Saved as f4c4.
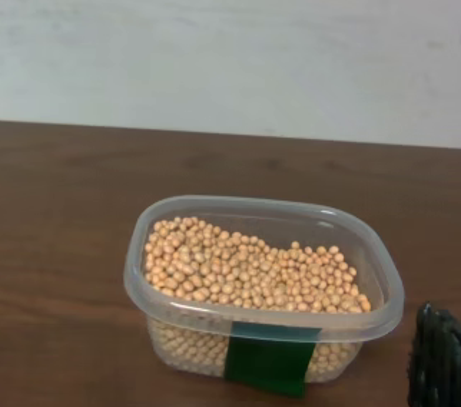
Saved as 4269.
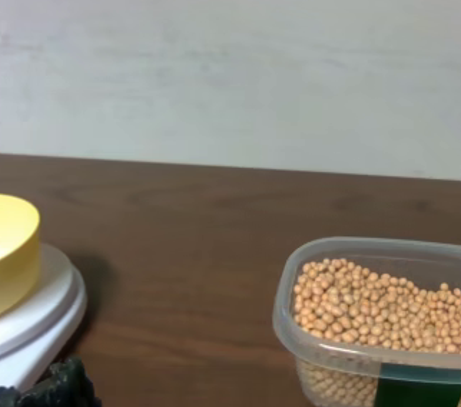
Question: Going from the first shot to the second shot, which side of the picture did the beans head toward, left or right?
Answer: right

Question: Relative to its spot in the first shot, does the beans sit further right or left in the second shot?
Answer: right

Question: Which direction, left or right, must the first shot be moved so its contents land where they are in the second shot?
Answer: right

